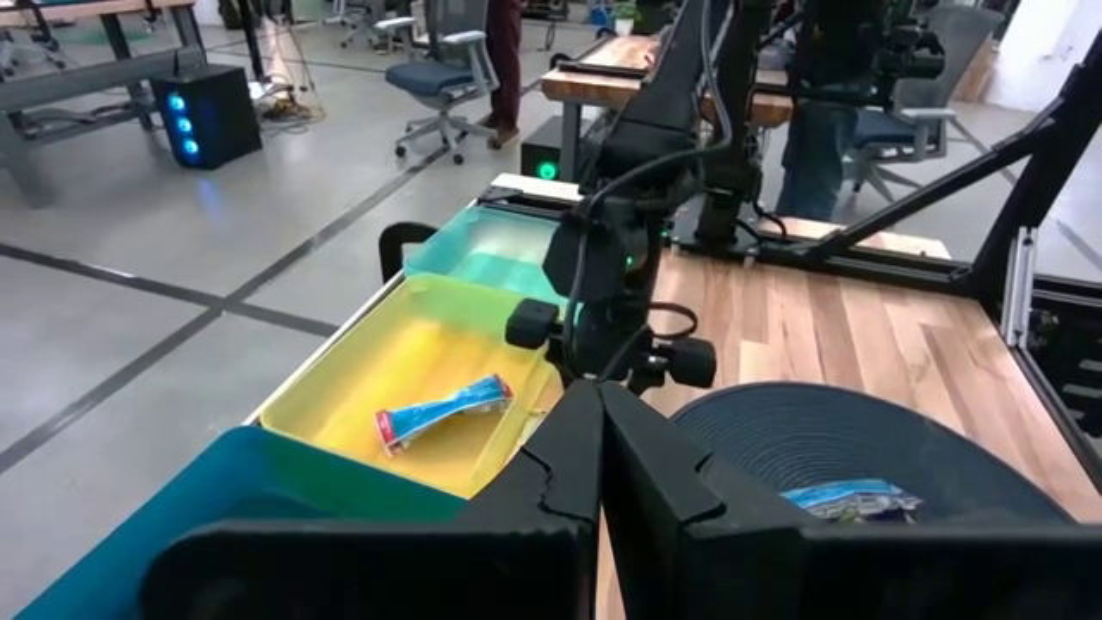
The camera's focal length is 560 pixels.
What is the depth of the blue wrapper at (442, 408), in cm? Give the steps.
True span ≈ 12.3 cm
Endpoints: (381, 435), (503, 382)
Span in pixels = √((503 − 381)² + (435 − 382)²) = 133 px
Depth = focal length × true span ÷ span in pixels = 560 × 12.3 ÷ 133 = 51.8 cm
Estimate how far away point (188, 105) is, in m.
2.770
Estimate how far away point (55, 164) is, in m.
2.968
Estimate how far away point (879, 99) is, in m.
1.483
